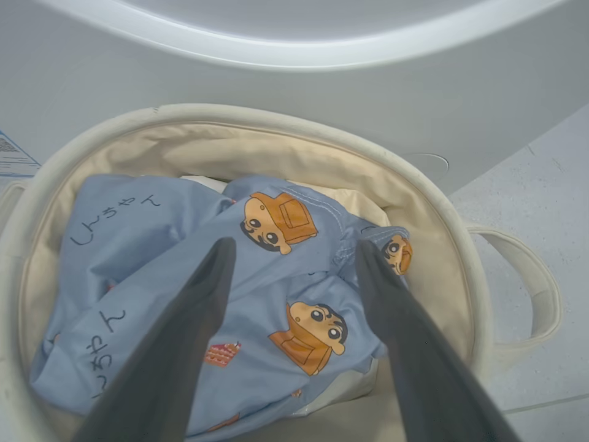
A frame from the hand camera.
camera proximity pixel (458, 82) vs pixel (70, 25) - Pixel (70, 25)
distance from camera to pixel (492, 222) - 49.7 cm
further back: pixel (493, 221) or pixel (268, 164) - Pixel (493, 221)
